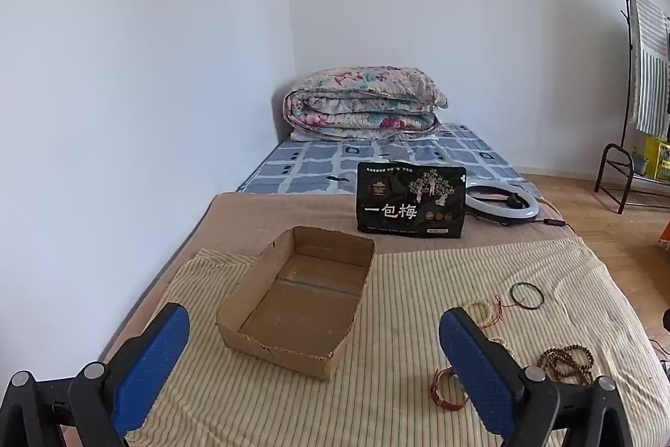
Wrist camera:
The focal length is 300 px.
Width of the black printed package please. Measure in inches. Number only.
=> 6
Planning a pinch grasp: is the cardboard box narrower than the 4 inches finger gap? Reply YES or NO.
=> NO
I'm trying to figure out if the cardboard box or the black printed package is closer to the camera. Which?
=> cardboard box
